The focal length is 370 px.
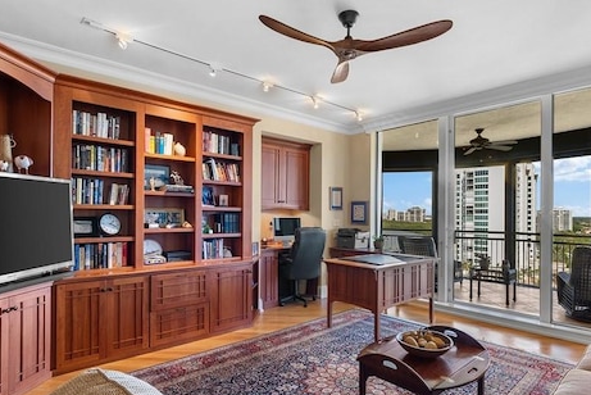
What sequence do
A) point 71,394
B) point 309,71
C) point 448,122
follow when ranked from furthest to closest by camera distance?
point 448,122 > point 309,71 > point 71,394

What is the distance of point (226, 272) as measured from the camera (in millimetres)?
3960

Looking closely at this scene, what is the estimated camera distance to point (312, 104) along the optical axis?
485 centimetres

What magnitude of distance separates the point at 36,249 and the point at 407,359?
8.72 ft

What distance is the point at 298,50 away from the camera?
10.8 feet

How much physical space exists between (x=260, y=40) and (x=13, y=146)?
220 cm

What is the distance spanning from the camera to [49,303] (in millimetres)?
2878

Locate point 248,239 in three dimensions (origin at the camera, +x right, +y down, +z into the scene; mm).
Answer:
(-554, 495, 4306)

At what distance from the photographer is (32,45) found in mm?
3169

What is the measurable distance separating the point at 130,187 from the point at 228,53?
5.12 feet

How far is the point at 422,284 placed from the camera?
4071 mm

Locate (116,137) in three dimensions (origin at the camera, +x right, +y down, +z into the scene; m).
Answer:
(-1.69, -0.56, 3.54)

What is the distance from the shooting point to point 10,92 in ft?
10.2

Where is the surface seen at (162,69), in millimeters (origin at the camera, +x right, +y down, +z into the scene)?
(-1327, -1264, 3754)

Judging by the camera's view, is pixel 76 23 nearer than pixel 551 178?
Yes

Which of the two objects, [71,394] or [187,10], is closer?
[71,394]

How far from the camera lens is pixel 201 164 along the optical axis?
395 centimetres

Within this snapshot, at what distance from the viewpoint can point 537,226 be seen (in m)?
4.29

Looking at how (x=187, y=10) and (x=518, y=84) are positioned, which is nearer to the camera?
(x=187, y=10)

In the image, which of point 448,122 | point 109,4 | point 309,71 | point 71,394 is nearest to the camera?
point 71,394

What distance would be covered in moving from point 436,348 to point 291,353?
1536mm

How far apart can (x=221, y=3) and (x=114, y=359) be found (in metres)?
2.97

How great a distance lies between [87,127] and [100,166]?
0.35 m
